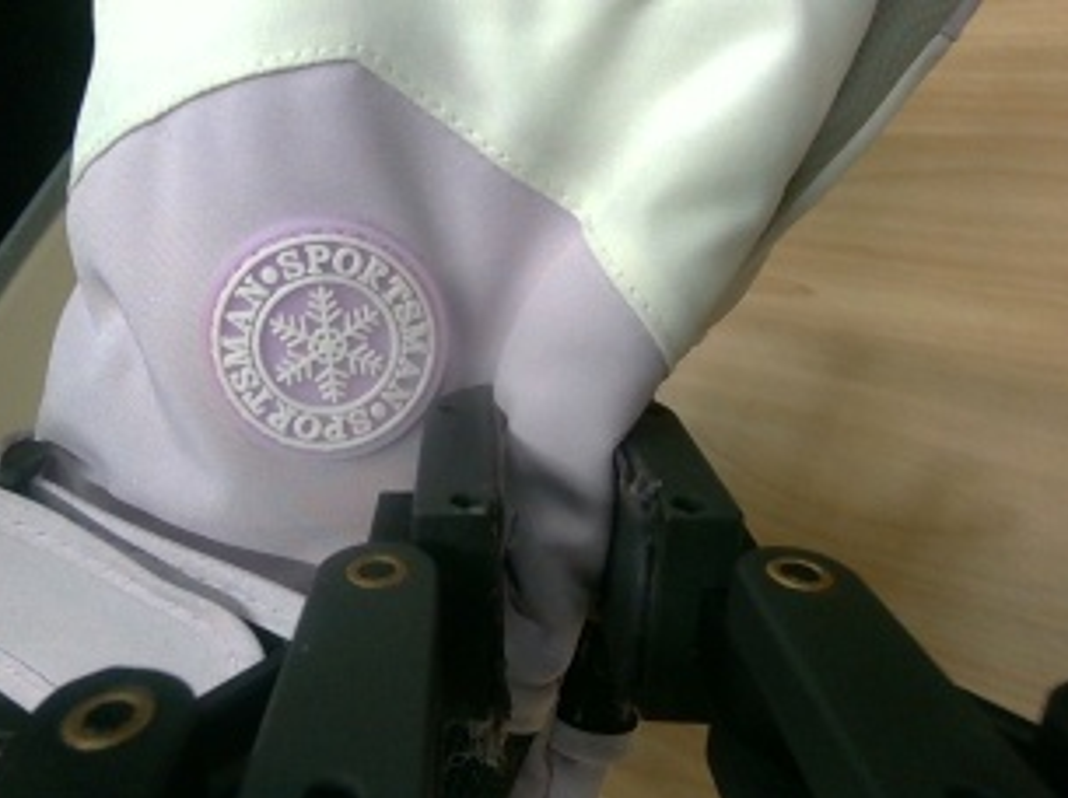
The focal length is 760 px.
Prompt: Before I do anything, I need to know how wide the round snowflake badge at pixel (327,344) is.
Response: 26 mm.

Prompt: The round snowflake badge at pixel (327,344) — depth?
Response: 90 mm.

